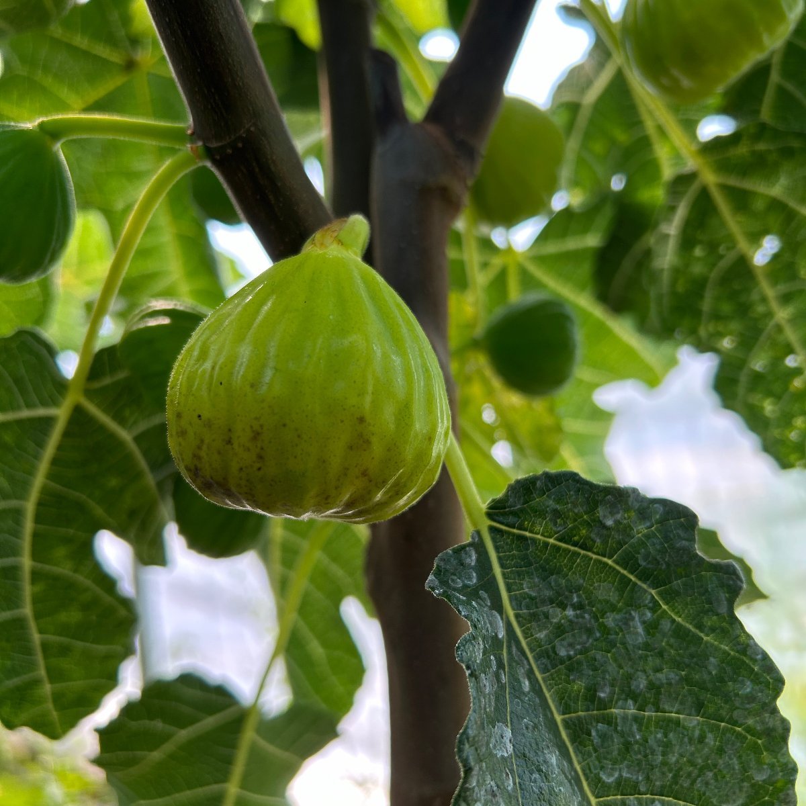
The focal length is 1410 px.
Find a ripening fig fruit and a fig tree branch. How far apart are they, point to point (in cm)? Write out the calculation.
Ripening fig fruit: at (310, 392), depth ≈ 24.2 cm
Fig tree branch: at (423, 282), depth ≈ 31.1 cm
Difference across the image ≈ 3.2 cm
Depth difference = 31.1 - 24.2 = 6.9 cm
Distance = sqrt(difference across the image^2 + depth difference^2) = sqrt(3.2^2 + 6.9^2) = 7.6 cm
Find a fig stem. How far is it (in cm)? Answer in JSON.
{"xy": [113, 129], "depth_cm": 29.5}
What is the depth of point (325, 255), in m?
0.261
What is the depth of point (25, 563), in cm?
34.6
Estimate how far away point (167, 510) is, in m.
0.365
